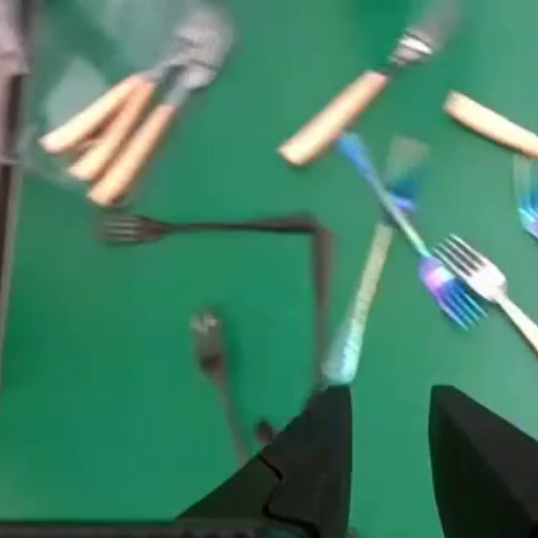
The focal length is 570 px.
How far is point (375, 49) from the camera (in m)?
0.517
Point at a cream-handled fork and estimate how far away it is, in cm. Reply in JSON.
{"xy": [464, 261], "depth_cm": 46.2}
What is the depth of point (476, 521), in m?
0.080
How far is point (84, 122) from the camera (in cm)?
53.7
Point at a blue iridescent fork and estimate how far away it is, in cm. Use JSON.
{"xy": [453, 295], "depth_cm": 45.7}
